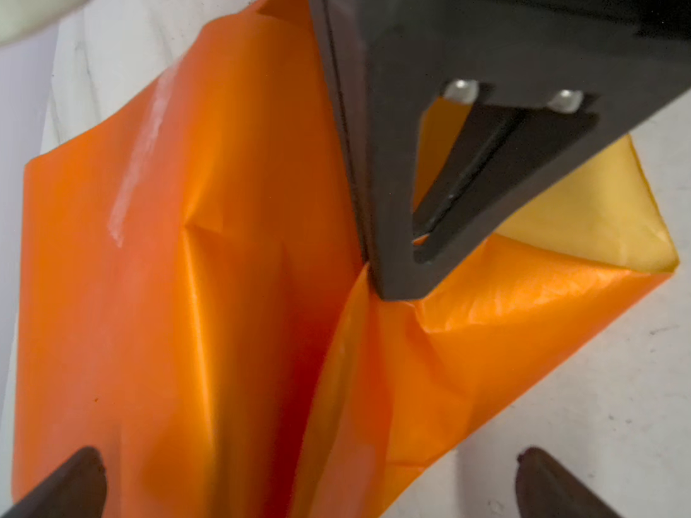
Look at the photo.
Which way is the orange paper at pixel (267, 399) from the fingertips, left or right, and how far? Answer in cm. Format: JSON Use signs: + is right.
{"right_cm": -1.1}
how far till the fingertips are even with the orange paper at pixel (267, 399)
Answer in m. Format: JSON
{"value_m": 0.008}
